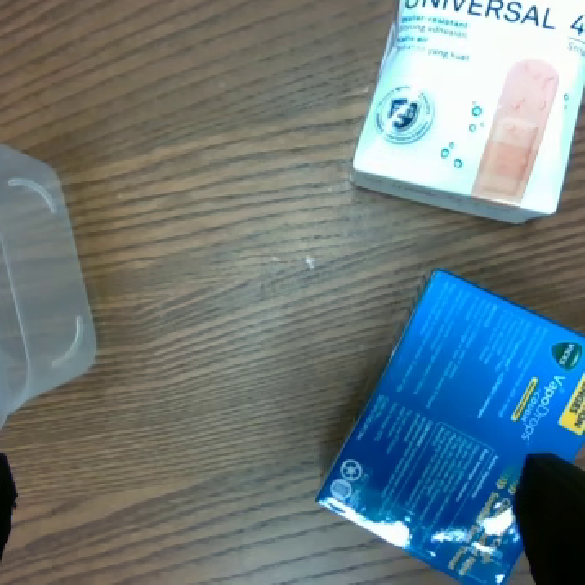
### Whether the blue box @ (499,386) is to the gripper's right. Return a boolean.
True

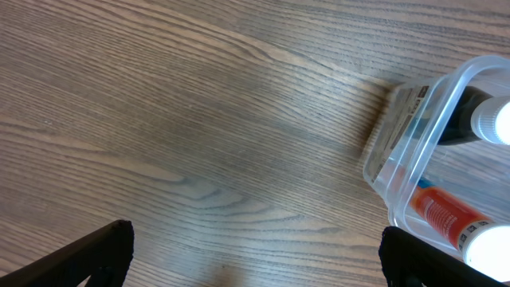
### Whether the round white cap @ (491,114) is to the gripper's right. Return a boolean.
True

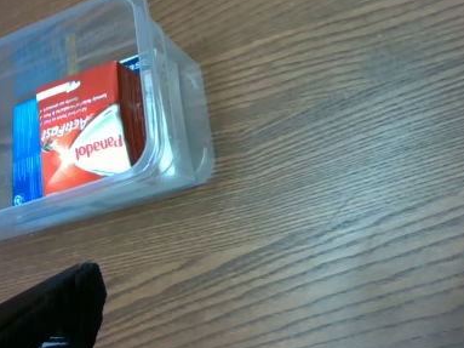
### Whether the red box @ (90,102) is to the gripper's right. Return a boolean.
False

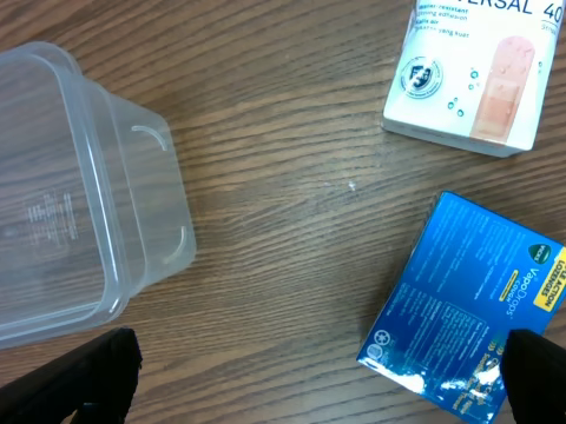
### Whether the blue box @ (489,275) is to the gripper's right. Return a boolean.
True

